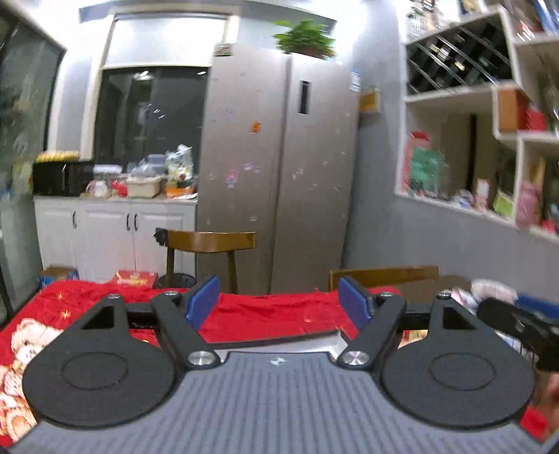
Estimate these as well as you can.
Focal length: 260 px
Depth reading at the point at column 242, row 63?
1.3 m
Depth reading at the point at column 300, row 207?
1.5 m
Depth reading at the point at column 223, row 256?
1.5 m
Depth reading at the point at column 258, row 323?
0.5 m
Depth reading at the point at column 354, row 271?
0.9 m
Depth reading at the point at column 264, row 263?
1.6 m
